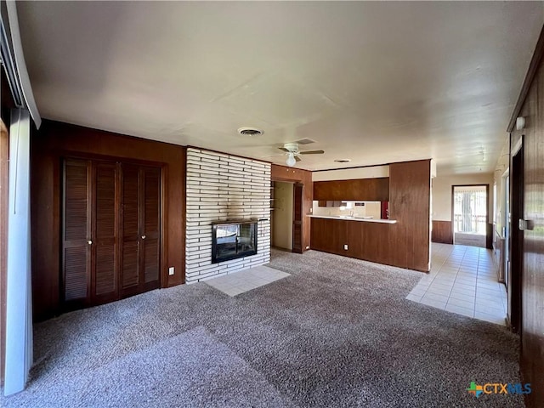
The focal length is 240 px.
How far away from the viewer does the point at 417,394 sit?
5.98 feet

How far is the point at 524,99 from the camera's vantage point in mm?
1925

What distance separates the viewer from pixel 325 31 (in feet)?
4.21

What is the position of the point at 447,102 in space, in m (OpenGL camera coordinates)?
(1.57, 0.91, -2.16)

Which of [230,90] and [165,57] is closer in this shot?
[165,57]

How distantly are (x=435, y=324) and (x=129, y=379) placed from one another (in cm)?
323

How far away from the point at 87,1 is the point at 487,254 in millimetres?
9056

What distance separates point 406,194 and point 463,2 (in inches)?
185

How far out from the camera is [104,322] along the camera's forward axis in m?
2.84

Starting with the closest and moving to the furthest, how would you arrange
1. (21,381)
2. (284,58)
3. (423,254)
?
(284,58) < (21,381) < (423,254)

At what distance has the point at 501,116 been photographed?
2.52 meters

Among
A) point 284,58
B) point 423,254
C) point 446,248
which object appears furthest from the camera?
point 446,248

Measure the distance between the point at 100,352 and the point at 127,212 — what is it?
184cm

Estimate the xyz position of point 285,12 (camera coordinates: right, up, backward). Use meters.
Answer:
(0.06, 0.92, -1.16)

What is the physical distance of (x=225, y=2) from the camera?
1118 mm

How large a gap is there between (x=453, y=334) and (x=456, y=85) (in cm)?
255

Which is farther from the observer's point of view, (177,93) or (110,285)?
(110,285)

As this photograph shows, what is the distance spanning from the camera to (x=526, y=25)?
4.02ft

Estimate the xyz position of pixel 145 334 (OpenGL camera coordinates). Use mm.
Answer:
(-1364, -1410, -2613)

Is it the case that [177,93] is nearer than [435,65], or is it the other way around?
[435,65]

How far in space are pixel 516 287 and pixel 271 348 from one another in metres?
2.83

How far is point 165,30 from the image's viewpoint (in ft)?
4.29

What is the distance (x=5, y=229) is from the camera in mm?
1891
